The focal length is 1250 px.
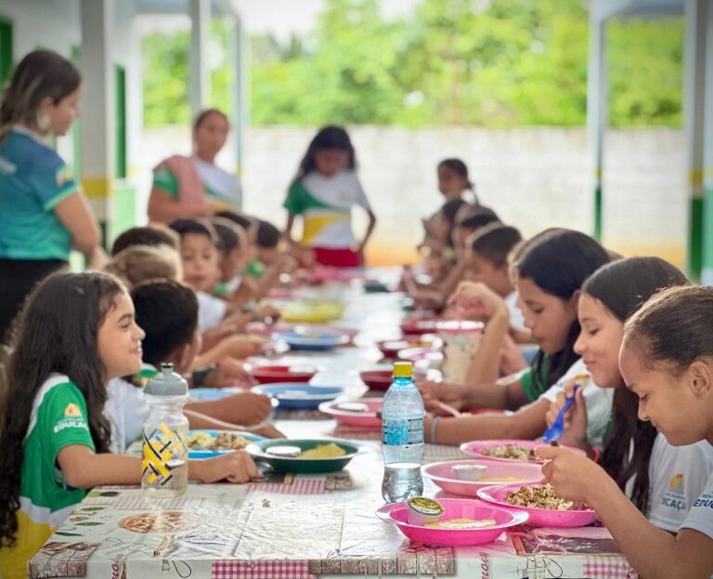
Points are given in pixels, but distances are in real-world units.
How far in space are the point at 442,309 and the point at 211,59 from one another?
17848mm

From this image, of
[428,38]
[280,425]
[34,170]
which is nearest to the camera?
[280,425]

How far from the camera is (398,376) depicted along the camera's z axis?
6.97 ft

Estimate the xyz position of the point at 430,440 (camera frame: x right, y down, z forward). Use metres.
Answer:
(0.15, 0.32, 2.62)

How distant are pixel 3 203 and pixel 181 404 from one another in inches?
96.6

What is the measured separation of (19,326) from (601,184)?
38.8ft

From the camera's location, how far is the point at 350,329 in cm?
452

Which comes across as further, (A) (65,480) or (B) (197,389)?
(B) (197,389)

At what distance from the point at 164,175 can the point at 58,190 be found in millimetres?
1584

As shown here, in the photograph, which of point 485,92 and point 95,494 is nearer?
point 95,494

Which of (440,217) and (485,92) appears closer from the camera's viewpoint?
(440,217)

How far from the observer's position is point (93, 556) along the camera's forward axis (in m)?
1.72

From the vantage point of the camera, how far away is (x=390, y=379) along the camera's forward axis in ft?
10.5

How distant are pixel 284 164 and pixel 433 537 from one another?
52.2 feet

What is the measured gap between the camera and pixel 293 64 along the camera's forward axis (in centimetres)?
2217

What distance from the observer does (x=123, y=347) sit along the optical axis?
2484 millimetres

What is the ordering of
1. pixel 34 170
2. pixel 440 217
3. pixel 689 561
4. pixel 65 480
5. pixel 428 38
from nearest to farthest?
1. pixel 689 561
2. pixel 65 480
3. pixel 34 170
4. pixel 440 217
5. pixel 428 38

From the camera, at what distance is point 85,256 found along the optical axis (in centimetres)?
446

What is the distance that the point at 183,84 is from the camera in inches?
898

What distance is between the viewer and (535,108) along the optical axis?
70.5ft

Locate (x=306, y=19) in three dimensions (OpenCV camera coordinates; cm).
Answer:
(-70, -380, 1770)

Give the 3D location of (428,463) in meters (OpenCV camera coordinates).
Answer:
(0.14, 0.33, 2.36)

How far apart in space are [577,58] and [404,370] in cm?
1995
